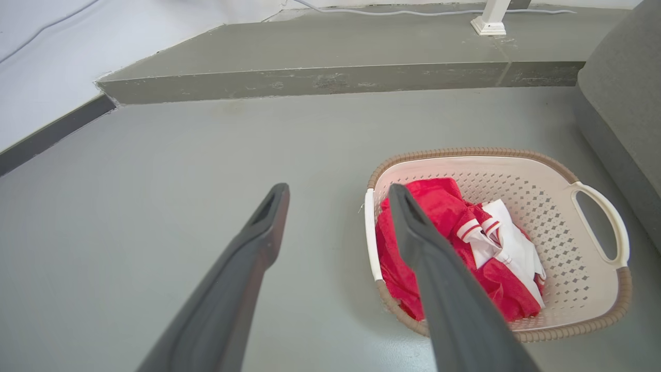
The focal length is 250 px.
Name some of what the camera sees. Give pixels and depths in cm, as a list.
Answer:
- long step (335, 78): 60.9 cm

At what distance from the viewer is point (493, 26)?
0.632m

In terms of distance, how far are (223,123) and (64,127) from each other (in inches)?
16.14

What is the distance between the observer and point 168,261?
1.412 ft

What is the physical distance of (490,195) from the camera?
0.395 metres

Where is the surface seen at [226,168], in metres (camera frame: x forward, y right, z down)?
(0.535, -0.217, -0.018)

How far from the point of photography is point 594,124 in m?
0.449

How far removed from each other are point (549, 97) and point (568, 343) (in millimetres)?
555

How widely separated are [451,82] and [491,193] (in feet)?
1.142

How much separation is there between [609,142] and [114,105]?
1104mm

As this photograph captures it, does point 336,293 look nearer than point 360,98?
Yes

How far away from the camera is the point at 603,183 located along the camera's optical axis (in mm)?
460

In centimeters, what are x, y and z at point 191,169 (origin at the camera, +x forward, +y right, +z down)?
(53.7, -29.3, -1.6)

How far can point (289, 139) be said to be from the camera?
1.873 feet

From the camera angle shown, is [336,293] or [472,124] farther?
[472,124]

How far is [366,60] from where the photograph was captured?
596mm

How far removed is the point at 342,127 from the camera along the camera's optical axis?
58.2cm

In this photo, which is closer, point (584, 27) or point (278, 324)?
point (278, 324)
